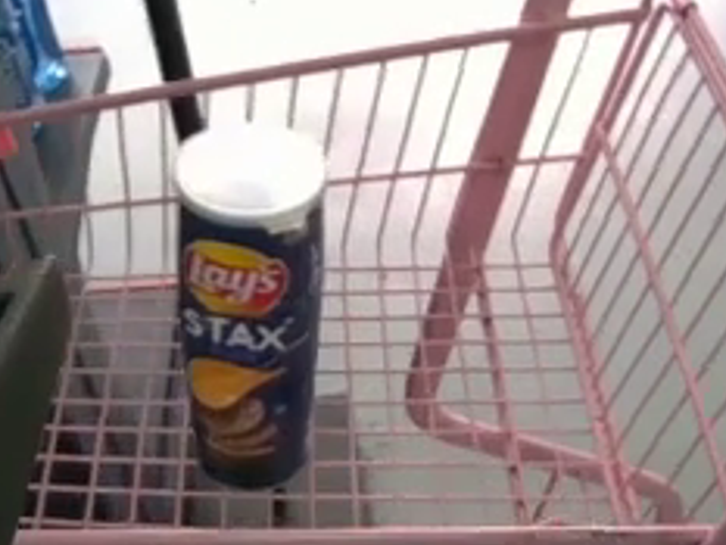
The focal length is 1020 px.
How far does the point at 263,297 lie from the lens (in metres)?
0.413

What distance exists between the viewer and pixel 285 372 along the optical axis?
1.477 ft

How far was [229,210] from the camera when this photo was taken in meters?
0.385

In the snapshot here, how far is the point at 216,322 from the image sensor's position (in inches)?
16.86

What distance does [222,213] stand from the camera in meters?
0.386

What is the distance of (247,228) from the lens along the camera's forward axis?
15.25 inches

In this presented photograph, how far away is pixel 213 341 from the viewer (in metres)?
0.437
